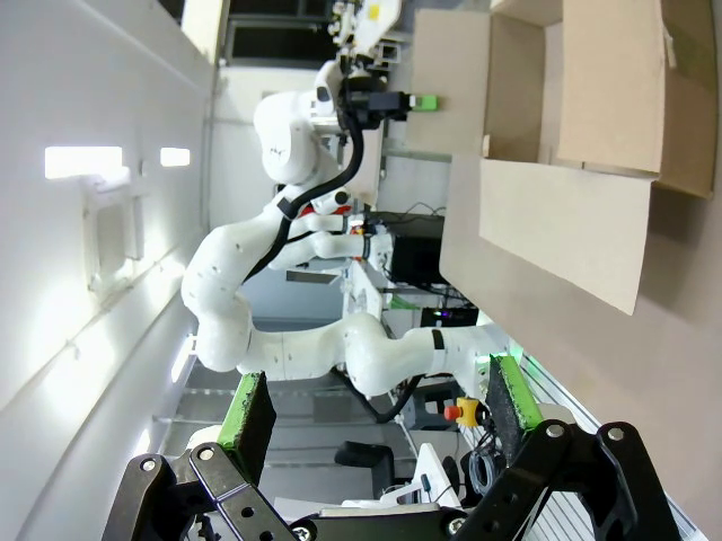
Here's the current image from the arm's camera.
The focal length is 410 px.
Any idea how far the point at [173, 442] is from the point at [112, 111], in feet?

9.4 feet

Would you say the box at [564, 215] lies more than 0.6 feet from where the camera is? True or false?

true

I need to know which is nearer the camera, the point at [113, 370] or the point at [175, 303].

the point at [113, 370]

